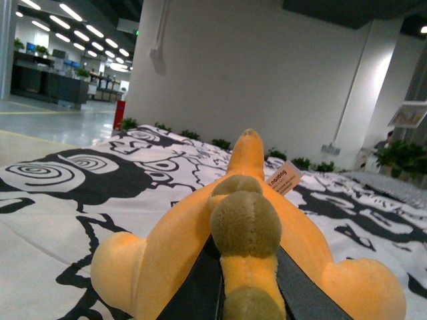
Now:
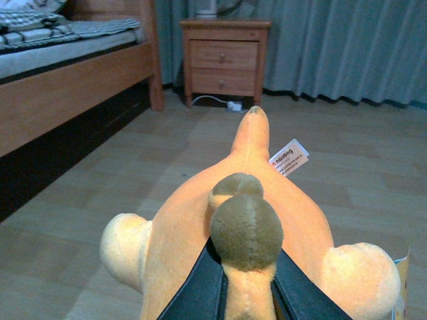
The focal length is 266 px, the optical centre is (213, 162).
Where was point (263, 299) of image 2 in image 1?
on the gripper
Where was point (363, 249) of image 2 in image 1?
moved
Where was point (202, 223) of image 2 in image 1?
moved
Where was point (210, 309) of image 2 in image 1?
on the gripper
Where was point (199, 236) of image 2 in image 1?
moved
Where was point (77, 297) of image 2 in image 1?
out of view
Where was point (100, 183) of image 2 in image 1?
out of view
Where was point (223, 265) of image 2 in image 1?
on the gripper
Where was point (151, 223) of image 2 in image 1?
moved
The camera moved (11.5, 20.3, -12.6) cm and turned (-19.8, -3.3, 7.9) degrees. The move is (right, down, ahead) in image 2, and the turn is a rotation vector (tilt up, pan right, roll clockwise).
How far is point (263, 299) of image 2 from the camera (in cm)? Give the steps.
Match in image 1: it moves with the camera, so can't triangulate
Depth: about 6.6 cm
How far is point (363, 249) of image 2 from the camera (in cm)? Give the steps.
Match in image 1: it moved, so can't triangulate
Depth: about 14.8 cm
